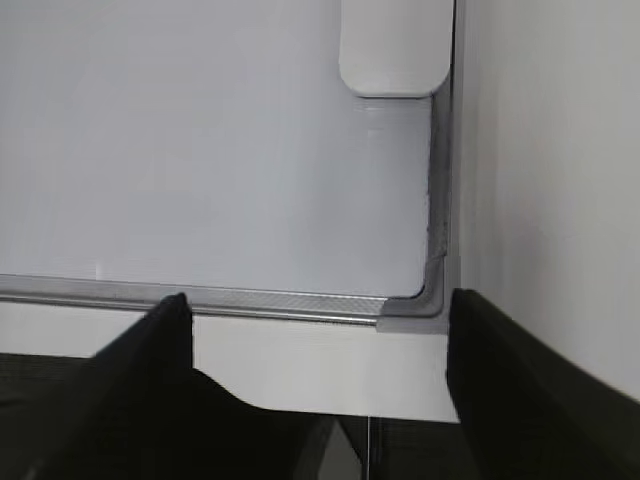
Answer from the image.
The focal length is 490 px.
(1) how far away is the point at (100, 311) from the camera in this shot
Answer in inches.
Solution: 13.4 inches, roughly.
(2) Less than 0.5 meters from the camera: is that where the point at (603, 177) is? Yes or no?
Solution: yes
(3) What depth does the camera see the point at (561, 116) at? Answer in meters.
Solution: The point at (561, 116) sits about 0.304 meters away.
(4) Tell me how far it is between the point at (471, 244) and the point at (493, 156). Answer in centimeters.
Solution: They're about 5.7 centimeters apart.
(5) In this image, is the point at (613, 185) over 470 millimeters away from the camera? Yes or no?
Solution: no
